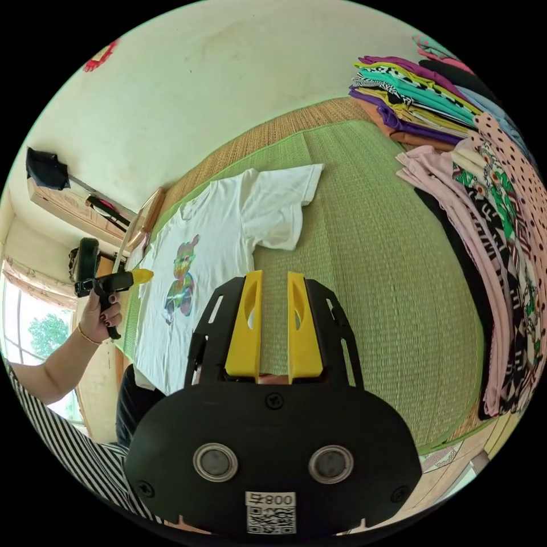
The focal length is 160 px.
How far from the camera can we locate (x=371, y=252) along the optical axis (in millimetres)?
193

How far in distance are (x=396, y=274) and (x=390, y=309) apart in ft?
0.149

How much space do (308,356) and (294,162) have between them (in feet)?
1.283

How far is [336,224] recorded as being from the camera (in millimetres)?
229

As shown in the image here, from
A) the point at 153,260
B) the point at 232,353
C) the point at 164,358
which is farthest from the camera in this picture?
the point at 153,260

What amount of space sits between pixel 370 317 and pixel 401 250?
0.324 feet

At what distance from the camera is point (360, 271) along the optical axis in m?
0.194

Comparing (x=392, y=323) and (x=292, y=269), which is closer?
(x=392, y=323)

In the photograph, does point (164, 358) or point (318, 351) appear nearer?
point (318, 351)

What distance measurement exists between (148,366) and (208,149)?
36.96 inches

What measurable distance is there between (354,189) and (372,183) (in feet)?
0.120

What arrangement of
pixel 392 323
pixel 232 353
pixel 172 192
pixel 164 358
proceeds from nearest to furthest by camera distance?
pixel 232 353
pixel 392 323
pixel 164 358
pixel 172 192

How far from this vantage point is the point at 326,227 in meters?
0.235

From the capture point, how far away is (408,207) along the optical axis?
18.0 centimetres

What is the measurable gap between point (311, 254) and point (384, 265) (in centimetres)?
10.6

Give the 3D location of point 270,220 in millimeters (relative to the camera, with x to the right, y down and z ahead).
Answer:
(-10, -107, 289)

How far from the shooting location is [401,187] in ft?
0.623

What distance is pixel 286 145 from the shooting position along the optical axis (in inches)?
13.62

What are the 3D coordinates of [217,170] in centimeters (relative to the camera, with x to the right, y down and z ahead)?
(-22.2, -40.5, 50.1)

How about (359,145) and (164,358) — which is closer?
(359,145)

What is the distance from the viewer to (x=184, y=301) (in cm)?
35.3

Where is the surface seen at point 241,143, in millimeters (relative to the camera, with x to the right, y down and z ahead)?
(-134, -516, 480)

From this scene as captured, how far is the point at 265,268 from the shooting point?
270mm
